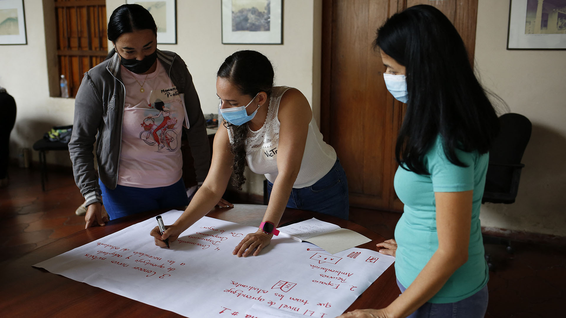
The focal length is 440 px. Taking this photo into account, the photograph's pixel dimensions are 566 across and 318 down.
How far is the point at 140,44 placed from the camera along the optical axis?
1808mm

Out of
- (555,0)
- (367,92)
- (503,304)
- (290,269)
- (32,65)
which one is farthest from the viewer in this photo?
(32,65)

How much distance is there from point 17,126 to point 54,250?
531cm

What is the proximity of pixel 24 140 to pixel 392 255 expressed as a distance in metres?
5.93

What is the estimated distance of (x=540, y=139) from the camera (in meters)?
3.30

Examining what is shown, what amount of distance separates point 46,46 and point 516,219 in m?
5.53

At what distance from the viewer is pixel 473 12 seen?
11.2ft

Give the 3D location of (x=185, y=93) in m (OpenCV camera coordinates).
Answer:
(-0.45, -0.31, 2.03)

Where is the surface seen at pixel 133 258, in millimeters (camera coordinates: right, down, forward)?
(-477, 318, 1398)

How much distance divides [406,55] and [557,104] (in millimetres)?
2914

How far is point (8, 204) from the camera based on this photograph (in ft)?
14.3

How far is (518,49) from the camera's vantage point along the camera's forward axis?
10.6ft

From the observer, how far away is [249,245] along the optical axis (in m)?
1.41

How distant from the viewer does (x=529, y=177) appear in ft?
11.1

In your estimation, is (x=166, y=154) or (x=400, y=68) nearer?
(x=400, y=68)

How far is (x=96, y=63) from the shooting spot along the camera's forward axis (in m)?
5.45

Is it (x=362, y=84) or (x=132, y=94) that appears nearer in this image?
(x=132, y=94)

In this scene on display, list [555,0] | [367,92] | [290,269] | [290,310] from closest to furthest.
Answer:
[290,310]
[290,269]
[555,0]
[367,92]

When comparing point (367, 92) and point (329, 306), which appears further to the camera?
point (367, 92)

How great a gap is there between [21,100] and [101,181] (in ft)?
15.8

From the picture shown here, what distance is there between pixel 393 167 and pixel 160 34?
2.71 m

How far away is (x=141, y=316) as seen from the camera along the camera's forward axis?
1.06 meters

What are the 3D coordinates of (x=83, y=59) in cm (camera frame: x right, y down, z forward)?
(-251, -125, 550)
